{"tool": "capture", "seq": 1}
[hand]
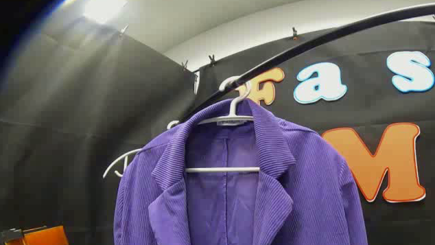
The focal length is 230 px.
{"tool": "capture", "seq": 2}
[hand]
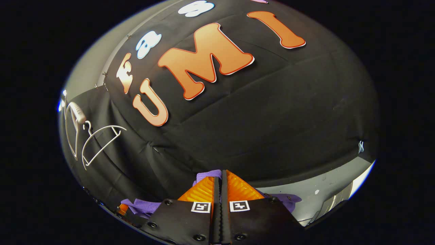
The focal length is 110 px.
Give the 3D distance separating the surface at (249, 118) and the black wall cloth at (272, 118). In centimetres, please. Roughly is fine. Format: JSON {"answer_cm": 11}
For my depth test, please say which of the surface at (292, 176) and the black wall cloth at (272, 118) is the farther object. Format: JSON {"answer": "surface at (292, 176)"}
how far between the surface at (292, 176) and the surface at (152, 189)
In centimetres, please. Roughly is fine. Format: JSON {"answer_cm": 134}
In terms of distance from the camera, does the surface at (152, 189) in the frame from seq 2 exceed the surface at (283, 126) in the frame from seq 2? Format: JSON {"answer": true}
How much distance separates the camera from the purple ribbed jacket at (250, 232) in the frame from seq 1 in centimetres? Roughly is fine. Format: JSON {"answer_cm": 30}
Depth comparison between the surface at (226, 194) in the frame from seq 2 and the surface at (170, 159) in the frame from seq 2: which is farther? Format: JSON {"answer": "surface at (170, 159) in the frame from seq 2"}
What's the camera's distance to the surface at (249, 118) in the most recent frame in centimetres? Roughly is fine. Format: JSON {"answer_cm": 50}
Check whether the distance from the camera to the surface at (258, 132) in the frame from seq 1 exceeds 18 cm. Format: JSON {"answer": true}
